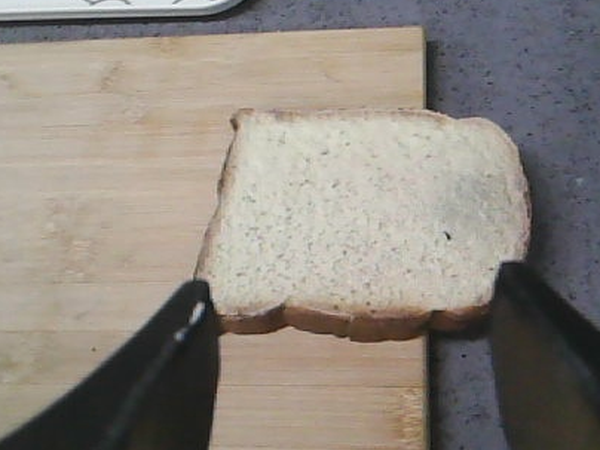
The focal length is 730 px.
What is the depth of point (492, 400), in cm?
29.2
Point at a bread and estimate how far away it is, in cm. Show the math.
Position in the image: (366, 225)
Opposite edges: (211, 221), (529, 228)
Size in pixels = sqrt((529 - 211)**2 + (228 - 221)**2) = 318 px
Real size ~ 13.6 cm
Depth = focal length * real size / size in pixels = 730 * 13.6 / 318 = 31.2 cm
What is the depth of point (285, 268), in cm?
30.3
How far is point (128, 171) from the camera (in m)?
0.36
